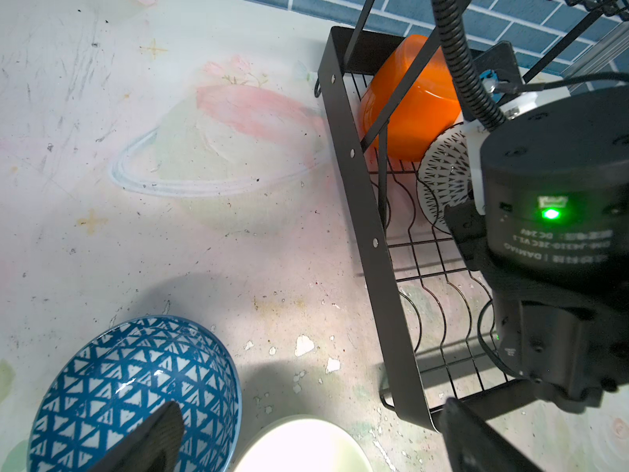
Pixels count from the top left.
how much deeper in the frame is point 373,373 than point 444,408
approximately 18.2 cm
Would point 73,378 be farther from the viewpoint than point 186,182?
no
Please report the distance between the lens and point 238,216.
approximately 28.8 cm
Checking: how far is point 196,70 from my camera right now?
approximately 33.7 cm
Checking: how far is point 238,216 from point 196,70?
approximately 18.9 cm
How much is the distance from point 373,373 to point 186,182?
approximately 27.4 cm
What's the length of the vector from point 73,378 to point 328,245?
approximately 23.4 cm
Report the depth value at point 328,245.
approximately 30.5 cm
